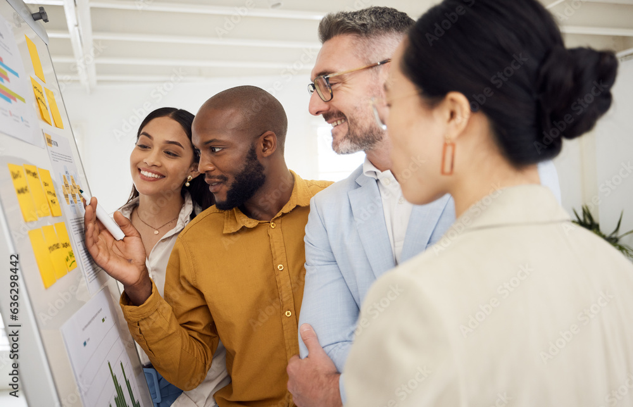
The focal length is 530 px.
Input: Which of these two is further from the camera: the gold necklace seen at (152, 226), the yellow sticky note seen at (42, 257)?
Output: The gold necklace.
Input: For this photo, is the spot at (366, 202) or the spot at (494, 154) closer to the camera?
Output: The spot at (494, 154).
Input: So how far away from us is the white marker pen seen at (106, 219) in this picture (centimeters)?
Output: 82.3 cm.
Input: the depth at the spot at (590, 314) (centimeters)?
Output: 49.3 cm.
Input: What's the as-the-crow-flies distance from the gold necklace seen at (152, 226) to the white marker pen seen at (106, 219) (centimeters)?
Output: 45.5 cm.
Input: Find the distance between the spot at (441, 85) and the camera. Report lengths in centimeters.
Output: 54.5 cm.
